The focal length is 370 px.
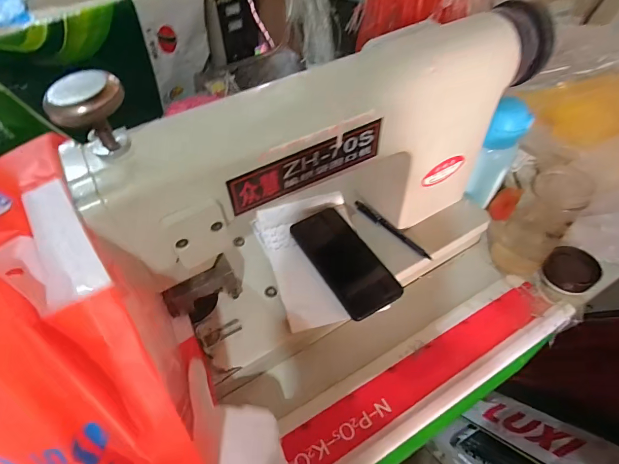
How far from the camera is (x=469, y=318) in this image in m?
0.504

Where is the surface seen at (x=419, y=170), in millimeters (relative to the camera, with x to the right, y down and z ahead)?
(134, -75, 465)

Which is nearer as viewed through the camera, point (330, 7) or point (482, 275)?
point (482, 275)

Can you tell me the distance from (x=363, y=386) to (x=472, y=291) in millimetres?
208

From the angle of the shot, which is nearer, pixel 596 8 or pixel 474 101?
pixel 474 101

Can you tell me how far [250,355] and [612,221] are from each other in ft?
1.702

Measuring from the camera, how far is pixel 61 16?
113.8 cm

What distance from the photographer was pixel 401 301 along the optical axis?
519 mm

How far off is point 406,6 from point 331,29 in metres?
0.474

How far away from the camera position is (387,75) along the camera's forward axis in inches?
14.55

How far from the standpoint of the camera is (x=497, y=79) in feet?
1.412

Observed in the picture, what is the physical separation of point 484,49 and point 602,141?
322 millimetres

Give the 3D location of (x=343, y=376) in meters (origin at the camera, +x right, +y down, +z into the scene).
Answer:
(0.042, 0.181, 0.463)

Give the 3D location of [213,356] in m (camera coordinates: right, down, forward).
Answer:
(-0.115, 0.147, 0.429)

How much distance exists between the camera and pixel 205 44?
1.470 m

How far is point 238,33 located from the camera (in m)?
1.478

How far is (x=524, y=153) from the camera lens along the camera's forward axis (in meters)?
0.621

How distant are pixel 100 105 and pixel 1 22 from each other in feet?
4.199

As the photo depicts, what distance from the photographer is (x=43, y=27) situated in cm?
112.4

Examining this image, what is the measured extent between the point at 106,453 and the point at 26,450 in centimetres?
6.1

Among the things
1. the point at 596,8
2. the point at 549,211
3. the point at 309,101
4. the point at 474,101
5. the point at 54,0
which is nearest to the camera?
the point at 309,101

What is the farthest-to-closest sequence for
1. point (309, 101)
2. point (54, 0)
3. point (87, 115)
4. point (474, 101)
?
1. point (54, 0)
2. point (474, 101)
3. point (309, 101)
4. point (87, 115)

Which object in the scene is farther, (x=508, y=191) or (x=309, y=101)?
(x=508, y=191)
